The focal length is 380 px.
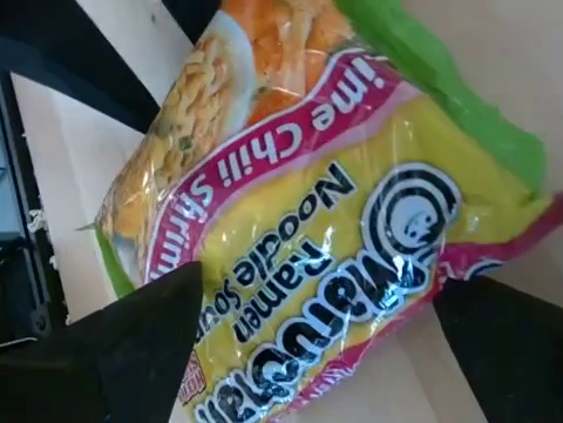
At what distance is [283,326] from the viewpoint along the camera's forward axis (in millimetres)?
90

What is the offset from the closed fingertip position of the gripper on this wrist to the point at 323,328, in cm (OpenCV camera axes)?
(-0.3, 0.8, -2.2)

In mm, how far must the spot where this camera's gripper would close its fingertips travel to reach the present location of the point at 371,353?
29

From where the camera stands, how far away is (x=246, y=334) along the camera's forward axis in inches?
3.76

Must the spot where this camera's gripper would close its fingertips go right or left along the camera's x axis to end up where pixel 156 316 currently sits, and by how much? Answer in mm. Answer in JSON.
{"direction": "left", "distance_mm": 37}

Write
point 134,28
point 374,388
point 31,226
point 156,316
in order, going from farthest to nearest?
point 31,226
point 134,28
point 374,388
point 156,316

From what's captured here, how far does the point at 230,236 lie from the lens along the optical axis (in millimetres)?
96

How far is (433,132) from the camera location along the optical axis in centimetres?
7.7

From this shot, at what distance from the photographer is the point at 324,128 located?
0.085 m

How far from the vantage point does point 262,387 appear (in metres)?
0.095

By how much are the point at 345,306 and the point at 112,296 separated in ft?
0.488

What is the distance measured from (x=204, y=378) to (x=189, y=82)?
83 mm

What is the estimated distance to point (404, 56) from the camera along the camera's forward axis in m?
0.098

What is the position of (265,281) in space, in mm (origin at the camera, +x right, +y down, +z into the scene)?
(-4, 17, 92)

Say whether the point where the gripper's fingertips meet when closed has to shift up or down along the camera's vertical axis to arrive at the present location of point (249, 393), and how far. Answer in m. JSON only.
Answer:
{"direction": "down", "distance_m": 0.028}

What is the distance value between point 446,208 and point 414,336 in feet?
0.155

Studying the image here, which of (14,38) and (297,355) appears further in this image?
(14,38)

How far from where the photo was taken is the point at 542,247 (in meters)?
0.089

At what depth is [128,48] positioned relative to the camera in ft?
0.592

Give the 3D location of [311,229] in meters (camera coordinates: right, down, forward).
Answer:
(0.007, 0.004, 0.086)

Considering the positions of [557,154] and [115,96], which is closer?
[557,154]

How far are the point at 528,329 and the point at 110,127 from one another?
0.618 feet

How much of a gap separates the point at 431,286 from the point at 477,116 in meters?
0.044

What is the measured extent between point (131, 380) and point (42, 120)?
0.720ft

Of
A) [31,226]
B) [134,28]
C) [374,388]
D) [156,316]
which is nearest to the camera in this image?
[156,316]

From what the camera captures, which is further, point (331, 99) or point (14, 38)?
point (14, 38)

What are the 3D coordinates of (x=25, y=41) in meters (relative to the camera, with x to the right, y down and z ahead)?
(-0.080, -0.053, 0.119)
